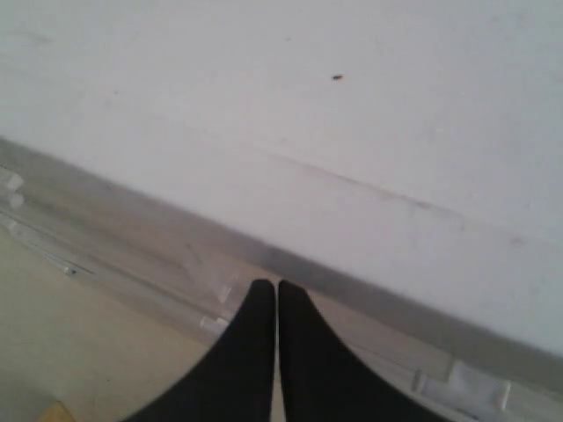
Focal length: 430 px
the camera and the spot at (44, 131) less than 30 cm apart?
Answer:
Yes.
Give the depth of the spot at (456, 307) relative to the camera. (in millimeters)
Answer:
It's roughly 72 mm from the lens.
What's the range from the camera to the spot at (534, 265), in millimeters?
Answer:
That's 74 mm.
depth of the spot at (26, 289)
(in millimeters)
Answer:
343 mm from the camera.
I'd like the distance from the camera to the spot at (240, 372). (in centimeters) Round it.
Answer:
About 7 cm from the camera.
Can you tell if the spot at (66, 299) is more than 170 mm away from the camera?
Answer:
Yes.
